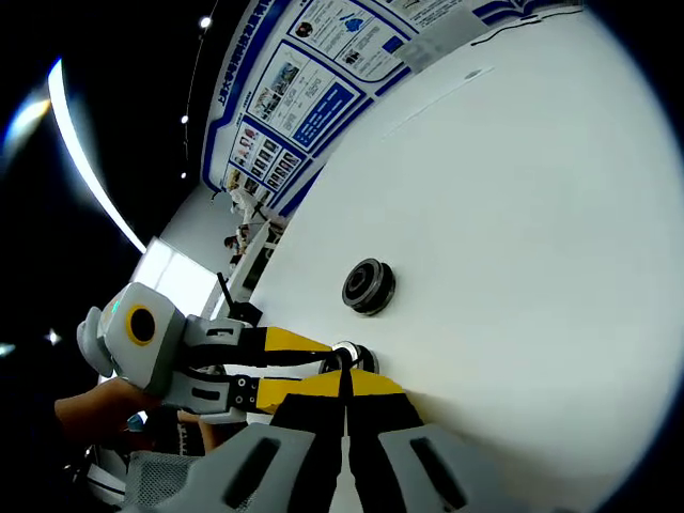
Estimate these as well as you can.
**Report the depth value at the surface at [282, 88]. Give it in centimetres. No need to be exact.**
184

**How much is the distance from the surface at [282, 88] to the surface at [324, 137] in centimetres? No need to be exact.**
81

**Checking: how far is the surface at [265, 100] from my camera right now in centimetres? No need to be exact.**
203

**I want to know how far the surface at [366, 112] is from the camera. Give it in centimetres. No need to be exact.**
197

